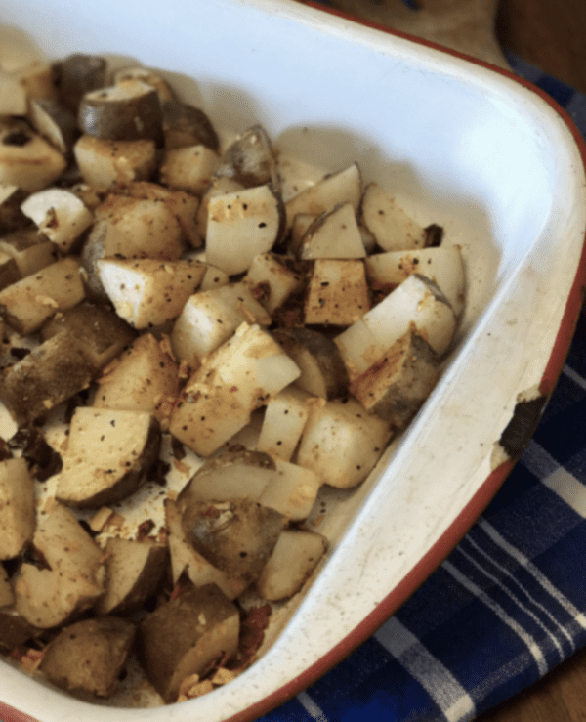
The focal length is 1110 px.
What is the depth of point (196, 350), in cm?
32.5
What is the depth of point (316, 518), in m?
0.315
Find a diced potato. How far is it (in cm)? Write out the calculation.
Position in the image: (230, 389)
Edge pixels: (181, 441), (274, 342)
Size in the image = √((274 - 181)² + (441 - 342)²) = 136 px
Physical size ≈ 3.8 cm
Depth = focal length · physical size / size in the image = 1110 · 3.8 / 136 = 31.0 cm
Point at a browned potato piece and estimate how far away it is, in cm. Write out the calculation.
Position in the image: (60, 573)
Edge pixels: (44, 628), (74, 517)
Size in the image = √((74 - 44)² + (628 - 517)²) = 115 px
Physical size ≈ 3.1 cm
Depth = focal length · physical size / size in the image = 1110 · 3.1 / 115 = 29.9 cm
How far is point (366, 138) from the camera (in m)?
0.365
